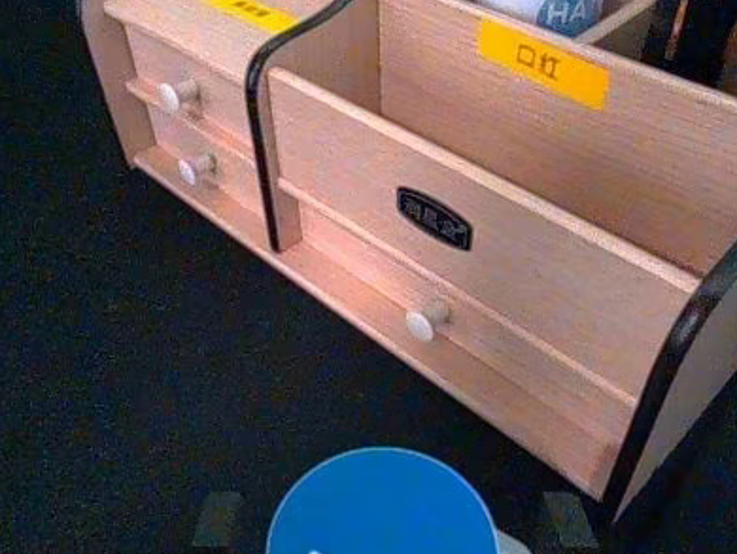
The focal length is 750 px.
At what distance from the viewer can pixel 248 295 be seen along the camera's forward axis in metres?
0.310

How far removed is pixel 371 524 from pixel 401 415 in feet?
0.317

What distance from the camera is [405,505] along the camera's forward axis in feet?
0.566

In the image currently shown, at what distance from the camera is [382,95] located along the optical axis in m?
0.311

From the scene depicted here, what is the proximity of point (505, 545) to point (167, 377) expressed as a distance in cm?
14.7

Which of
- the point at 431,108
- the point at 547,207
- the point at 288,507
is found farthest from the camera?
the point at 431,108

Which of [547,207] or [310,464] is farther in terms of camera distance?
[310,464]

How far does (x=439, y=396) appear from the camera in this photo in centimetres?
27.0

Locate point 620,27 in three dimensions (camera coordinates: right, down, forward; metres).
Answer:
(0.086, -0.085, 0.254)

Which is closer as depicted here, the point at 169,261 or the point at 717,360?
the point at 717,360

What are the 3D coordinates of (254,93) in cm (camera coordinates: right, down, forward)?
(-4.1, -6.5, 26.4)

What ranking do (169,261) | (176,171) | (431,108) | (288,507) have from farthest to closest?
(176,171) > (169,261) > (431,108) > (288,507)

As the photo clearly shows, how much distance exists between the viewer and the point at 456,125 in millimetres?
289

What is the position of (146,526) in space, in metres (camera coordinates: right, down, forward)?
(-0.072, 0.081, 0.238)

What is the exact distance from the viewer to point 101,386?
279 millimetres

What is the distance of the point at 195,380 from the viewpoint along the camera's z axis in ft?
0.915

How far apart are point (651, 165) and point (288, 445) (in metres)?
0.152

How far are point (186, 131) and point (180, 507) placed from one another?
0.572ft

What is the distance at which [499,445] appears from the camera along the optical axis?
25.5 centimetres

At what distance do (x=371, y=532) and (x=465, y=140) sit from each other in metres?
0.169

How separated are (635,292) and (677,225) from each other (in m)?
0.063

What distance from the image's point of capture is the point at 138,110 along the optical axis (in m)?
0.358

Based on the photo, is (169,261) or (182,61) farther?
(169,261)
